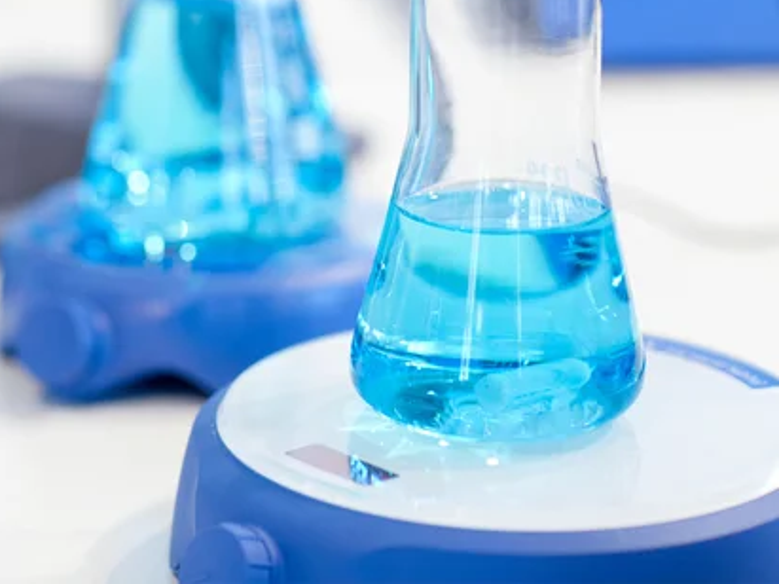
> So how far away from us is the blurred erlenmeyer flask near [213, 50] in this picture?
29.6 inches.
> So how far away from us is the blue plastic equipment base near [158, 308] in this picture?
29.0 inches.
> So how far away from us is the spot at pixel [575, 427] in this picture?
23.8 inches.
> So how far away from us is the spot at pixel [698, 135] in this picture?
40.5 inches.
